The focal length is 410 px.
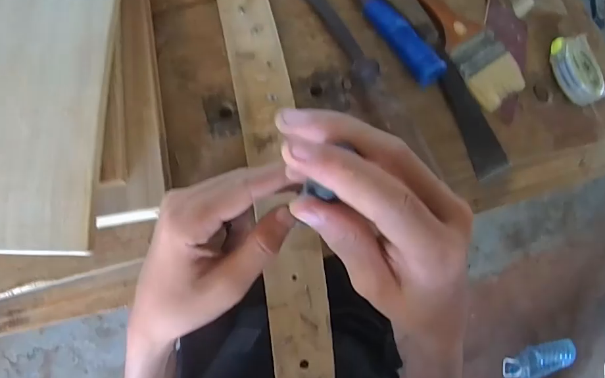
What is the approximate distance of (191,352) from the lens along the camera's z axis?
42.0 cm

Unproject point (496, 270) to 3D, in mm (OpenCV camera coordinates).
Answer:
(595, 211, 1106)

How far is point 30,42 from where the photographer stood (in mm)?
233

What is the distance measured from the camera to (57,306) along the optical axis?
272 millimetres

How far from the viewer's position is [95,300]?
0.277m

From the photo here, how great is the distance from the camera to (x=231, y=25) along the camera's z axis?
12.02 inches

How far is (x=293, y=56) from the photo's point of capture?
1.061 ft

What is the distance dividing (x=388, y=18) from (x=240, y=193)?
0.219m

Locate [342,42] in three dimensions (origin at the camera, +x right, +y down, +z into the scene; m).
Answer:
(0.038, -0.119, 0.318)

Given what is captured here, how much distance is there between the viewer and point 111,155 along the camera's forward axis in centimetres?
23.6

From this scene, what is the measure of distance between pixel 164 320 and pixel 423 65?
0.862 feet

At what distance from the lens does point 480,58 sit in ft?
1.088

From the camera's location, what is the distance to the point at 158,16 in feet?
1.037

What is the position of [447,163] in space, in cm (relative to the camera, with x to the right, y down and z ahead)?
(12.0, -2.4, 31.7)
